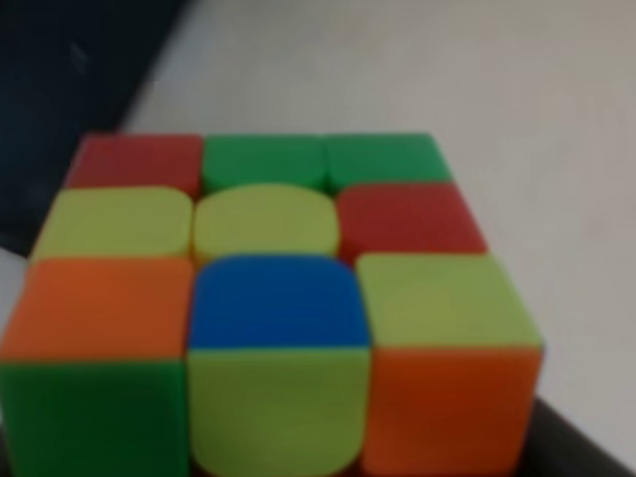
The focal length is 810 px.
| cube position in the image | <264, 323> |
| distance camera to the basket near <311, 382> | not in the image |
